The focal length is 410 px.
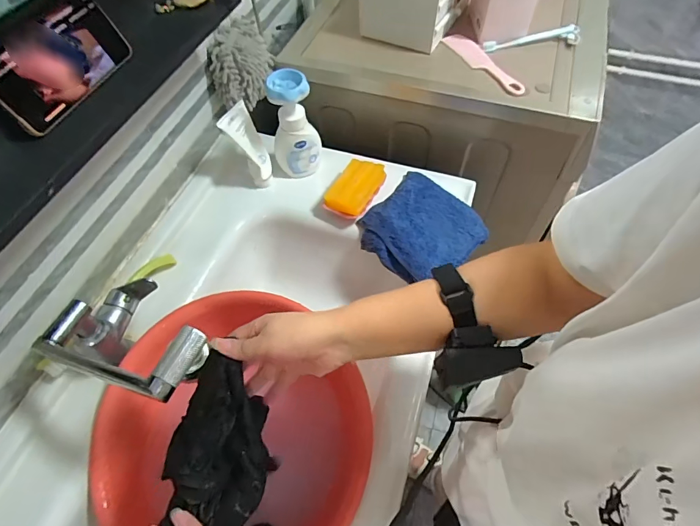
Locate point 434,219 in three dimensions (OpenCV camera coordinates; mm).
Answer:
(146, -75, 711)

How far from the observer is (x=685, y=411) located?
0.662 ft

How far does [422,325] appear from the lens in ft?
1.23

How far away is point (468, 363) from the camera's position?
0.36 m

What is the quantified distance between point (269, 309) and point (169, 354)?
205 mm

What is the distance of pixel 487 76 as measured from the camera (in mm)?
769

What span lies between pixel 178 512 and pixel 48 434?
0.32 m

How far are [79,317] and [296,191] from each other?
457mm

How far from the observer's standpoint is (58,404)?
0.56 m

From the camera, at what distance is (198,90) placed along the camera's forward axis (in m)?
0.74

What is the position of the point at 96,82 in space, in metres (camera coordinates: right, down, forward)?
(-0.291, -0.207, 0.475)

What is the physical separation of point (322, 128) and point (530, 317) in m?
0.67

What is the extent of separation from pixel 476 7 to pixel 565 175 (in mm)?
389

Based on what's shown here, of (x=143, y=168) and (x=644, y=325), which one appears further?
(x=143, y=168)

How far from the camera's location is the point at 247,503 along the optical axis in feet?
1.24

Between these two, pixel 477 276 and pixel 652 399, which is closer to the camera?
pixel 652 399

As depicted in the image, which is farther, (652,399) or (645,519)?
(652,399)

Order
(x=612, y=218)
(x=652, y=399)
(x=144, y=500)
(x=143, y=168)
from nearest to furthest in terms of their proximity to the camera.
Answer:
(x=652, y=399) < (x=612, y=218) < (x=144, y=500) < (x=143, y=168)

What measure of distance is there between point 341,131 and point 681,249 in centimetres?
76.4

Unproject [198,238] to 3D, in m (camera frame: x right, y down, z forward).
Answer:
(-0.289, -0.047, 0.787)

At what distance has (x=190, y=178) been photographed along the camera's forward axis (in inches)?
30.22

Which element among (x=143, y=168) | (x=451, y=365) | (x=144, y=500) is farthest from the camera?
(x=143, y=168)

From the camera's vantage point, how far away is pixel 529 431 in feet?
1.02
